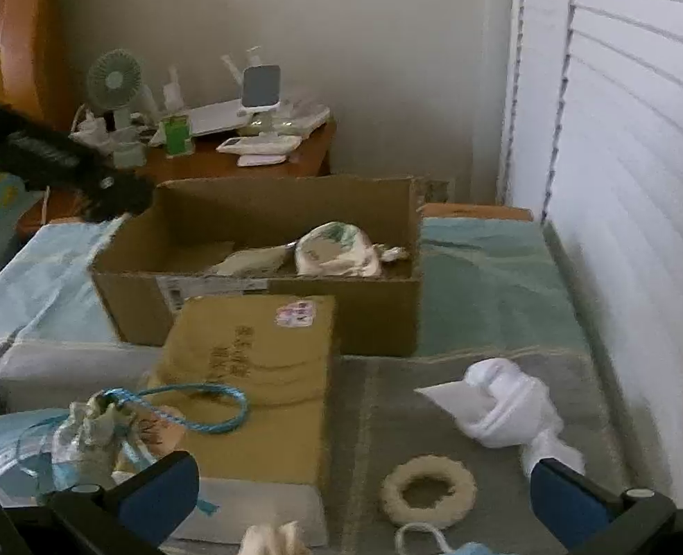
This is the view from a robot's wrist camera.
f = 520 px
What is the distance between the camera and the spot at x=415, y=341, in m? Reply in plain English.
Along the camera's viewing axis, the spot at x=415, y=341 is 0.330 m out.

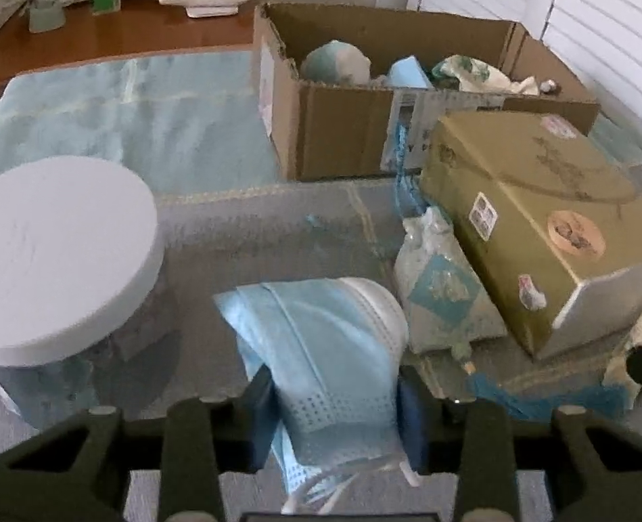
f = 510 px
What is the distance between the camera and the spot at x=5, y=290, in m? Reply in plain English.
Along the camera's viewing axis, the spot at x=5, y=290 is 0.146 m out.

